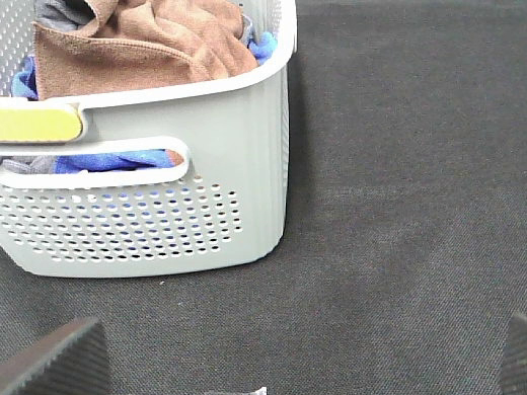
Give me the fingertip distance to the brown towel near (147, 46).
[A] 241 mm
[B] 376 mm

B

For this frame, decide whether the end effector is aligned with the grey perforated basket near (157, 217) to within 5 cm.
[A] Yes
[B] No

B

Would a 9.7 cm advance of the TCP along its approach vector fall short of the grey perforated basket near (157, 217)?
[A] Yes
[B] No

A

